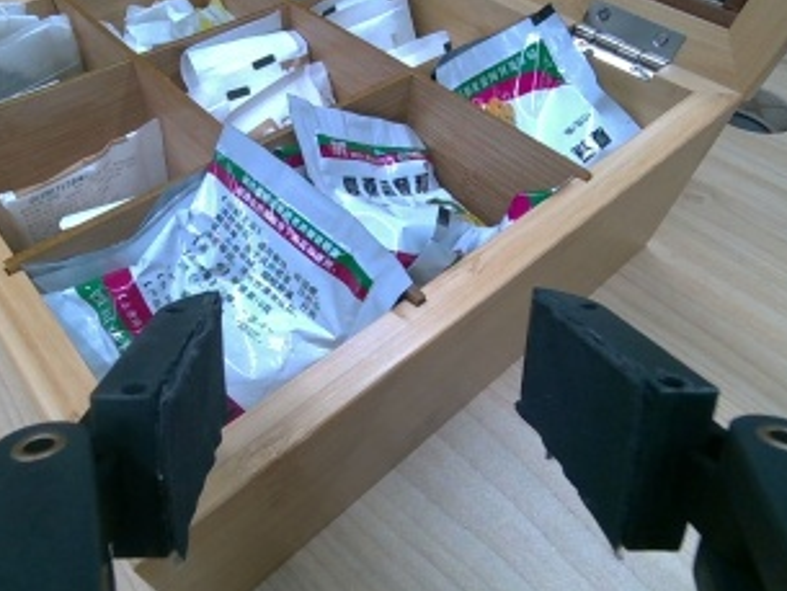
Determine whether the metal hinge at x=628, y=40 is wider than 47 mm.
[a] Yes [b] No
b
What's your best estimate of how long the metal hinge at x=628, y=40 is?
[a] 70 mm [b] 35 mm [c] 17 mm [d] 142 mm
b
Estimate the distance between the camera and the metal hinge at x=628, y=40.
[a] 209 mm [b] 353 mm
a
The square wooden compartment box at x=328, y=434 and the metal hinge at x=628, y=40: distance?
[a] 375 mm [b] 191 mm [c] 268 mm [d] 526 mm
b
